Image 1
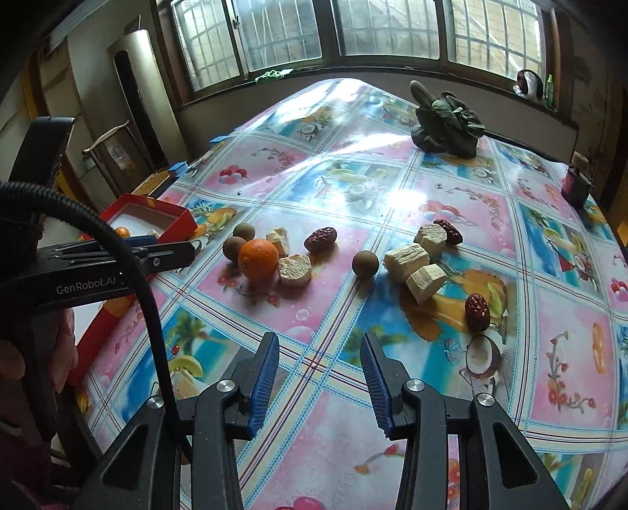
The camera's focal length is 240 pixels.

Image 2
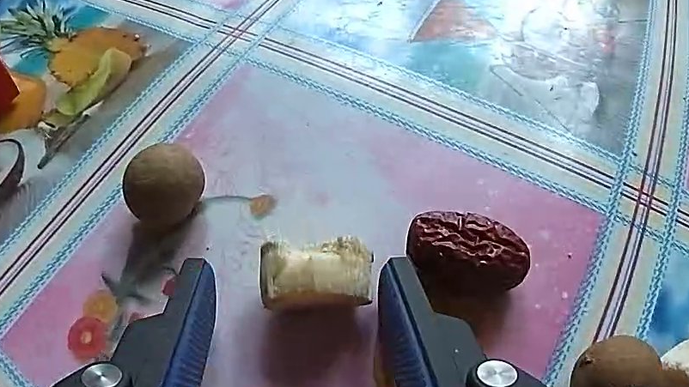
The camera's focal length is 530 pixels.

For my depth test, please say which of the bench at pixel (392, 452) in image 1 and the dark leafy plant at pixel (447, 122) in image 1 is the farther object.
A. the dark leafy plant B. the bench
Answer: A
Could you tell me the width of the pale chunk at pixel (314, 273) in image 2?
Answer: 1.4 cm
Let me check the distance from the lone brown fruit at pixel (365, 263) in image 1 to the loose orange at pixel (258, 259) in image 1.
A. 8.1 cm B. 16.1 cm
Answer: A
